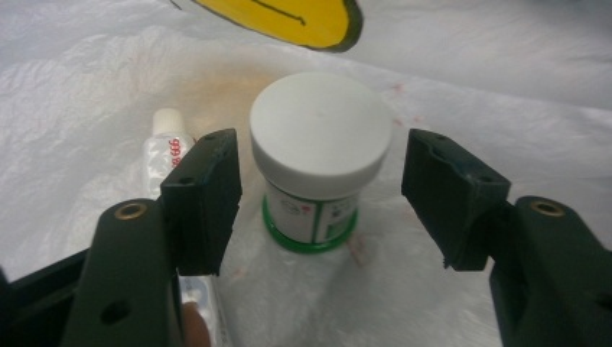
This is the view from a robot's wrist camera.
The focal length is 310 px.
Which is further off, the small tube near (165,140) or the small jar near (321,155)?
small tube
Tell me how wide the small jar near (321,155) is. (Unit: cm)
3.3
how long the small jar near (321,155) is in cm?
6.3
